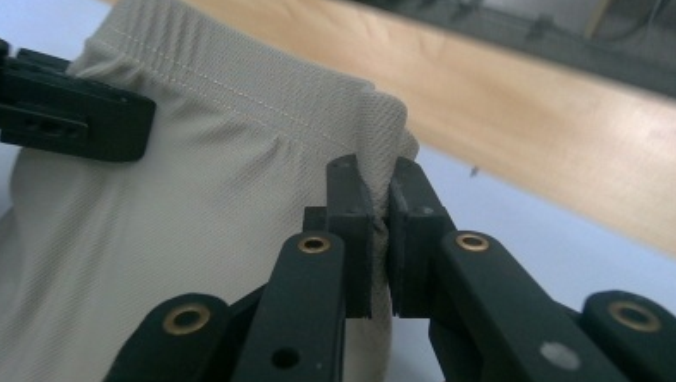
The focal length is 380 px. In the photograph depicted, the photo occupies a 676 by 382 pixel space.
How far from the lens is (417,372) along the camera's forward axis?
0.371 feet

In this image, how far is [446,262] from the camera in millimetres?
70

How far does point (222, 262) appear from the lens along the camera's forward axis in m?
0.12

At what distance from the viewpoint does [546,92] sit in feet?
0.66

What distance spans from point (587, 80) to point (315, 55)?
0.520 ft

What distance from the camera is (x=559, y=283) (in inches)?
4.94

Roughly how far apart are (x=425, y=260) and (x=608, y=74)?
131.5 centimetres

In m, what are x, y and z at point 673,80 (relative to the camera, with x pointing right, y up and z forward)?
(0.944, 0.312, 1.035)

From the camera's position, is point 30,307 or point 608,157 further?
point 608,157

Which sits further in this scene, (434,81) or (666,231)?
(434,81)

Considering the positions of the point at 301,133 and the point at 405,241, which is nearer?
the point at 405,241

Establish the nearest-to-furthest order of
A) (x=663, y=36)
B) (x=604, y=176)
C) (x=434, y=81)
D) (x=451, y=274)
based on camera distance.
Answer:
(x=451, y=274)
(x=604, y=176)
(x=434, y=81)
(x=663, y=36)

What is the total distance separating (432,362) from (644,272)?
0.08m

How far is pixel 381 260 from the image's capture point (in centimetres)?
9.1

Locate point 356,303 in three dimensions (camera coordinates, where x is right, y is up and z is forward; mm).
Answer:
(4, -24, 79)

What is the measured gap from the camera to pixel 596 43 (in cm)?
115.6

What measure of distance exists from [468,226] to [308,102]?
0.08 m

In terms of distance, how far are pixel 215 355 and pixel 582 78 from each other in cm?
23.0

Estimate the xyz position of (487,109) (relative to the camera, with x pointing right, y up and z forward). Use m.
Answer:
(0.080, 0.044, 0.199)

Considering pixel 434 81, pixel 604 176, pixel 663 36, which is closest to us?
pixel 604 176

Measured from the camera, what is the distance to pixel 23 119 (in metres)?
0.14

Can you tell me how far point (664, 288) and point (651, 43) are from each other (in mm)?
1391

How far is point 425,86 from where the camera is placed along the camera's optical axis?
21.4 cm
